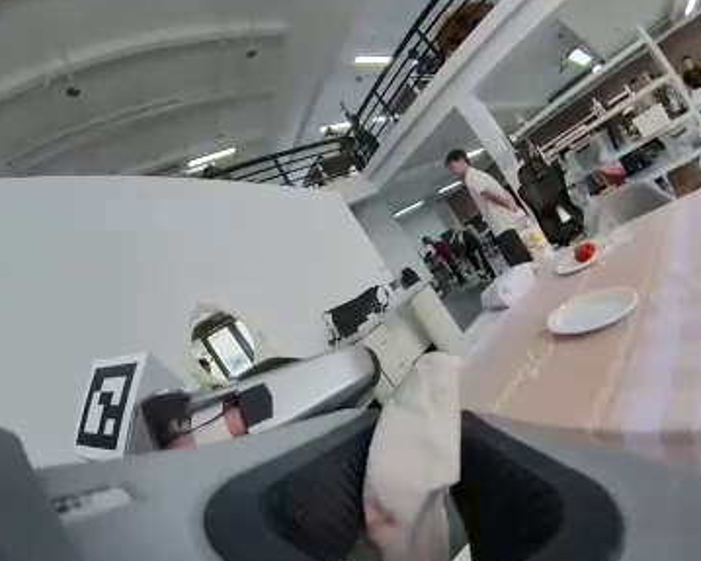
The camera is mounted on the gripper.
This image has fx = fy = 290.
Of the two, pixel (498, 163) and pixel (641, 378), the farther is pixel (498, 163).
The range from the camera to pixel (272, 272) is 2.539 m.
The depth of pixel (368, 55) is 4.347 m.
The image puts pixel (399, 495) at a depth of 0.081 m.
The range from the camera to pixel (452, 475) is 0.078 m.
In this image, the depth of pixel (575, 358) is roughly 0.344 m.
